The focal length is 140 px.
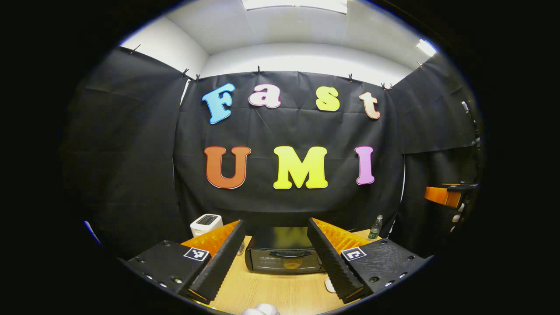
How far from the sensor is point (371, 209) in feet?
2.494

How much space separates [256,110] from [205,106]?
38.8 cm

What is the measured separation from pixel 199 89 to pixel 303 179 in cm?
107.5

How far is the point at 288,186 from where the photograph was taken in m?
0.782

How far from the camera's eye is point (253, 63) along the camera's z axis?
3.394ft

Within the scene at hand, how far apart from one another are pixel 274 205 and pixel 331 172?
15.99 inches

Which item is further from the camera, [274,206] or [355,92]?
[355,92]

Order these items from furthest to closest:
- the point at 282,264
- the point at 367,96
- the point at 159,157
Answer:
1. the point at 367,96
2. the point at 159,157
3. the point at 282,264

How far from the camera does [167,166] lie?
2.203 ft

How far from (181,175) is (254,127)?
0.598 metres

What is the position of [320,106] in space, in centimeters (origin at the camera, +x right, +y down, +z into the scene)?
(29.9, -42.0, 87.8)

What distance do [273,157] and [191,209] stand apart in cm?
68.8

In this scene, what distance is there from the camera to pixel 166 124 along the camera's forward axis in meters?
0.649

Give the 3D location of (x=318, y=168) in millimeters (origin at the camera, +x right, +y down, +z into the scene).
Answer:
(240, 57, 796)

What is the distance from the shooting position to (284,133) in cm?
83.8

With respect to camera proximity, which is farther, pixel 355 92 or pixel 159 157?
pixel 355 92

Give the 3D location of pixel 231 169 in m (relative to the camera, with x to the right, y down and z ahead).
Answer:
(-0.277, 0.060, 0.796)

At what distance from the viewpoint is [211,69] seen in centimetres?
107.0

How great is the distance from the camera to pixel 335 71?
94.9 cm

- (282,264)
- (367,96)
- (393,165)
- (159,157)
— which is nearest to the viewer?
(282,264)

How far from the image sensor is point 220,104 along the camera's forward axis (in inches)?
33.52

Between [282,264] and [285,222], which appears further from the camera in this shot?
[285,222]

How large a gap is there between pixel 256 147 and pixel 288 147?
0.189 metres
